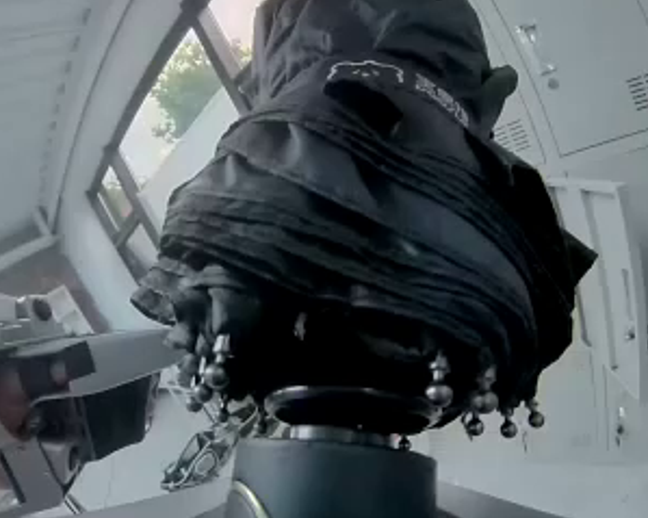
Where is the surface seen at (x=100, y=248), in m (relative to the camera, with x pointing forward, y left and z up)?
(3.435, 2.582, 0.178)

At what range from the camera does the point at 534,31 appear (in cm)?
52.4

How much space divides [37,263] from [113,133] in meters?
2.086

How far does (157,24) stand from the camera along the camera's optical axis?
1.744m

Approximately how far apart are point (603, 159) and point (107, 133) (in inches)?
129.94

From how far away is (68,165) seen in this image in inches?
104.50

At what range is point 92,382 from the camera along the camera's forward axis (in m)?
0.156

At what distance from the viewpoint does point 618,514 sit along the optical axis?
0.584m

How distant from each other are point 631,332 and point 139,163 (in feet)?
10.729

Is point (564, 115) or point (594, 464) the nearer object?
point (564, 115)

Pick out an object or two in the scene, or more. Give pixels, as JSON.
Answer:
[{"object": "folded black umbrella", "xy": [367, 215]}]

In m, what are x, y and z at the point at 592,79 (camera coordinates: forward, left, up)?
(0.498, -0.518, 0.373)

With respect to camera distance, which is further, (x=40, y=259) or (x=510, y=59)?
(x=40, y=259)

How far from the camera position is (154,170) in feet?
8.512

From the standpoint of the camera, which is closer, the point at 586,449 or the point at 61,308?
the point at 586,449

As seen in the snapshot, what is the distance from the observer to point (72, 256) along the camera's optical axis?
145.36 inches

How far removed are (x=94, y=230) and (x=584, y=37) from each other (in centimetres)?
425.6

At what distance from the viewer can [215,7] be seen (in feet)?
5.657
